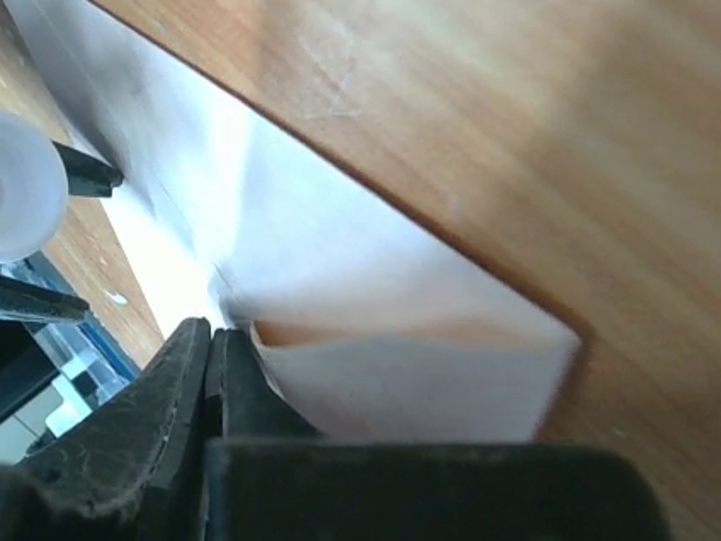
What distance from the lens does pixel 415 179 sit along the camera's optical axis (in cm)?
6.5

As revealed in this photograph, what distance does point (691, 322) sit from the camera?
53 mm

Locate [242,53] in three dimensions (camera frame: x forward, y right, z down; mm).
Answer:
(72, -12, -22)

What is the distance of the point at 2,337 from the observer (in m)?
4.14

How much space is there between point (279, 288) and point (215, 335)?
33mm

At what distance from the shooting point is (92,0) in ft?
0.30

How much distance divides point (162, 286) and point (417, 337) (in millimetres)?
110

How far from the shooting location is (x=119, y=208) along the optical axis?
0.16 metres

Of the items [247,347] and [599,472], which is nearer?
[599,472]

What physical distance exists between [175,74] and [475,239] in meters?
0.04

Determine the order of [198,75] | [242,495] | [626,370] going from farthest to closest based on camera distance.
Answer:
[198,75] > [626,370] > [242,495]

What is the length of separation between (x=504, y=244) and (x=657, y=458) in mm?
23

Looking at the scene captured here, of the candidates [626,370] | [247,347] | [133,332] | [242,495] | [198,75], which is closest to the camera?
[242,495]

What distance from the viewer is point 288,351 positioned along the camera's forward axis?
0.394 ft

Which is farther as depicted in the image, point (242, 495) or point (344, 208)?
point (344, 208)

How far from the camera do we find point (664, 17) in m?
0.04

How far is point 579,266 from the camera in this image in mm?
57

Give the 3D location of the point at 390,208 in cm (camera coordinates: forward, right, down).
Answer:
(7.0, 0.3, -0.6)

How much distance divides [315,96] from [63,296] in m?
0.08

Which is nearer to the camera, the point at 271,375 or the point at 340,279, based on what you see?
the point at 340,279

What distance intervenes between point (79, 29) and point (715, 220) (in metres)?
0.09

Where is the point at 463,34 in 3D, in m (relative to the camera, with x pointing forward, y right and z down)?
(0.049, 0.007, -0.016)

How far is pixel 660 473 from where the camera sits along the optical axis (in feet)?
0.22
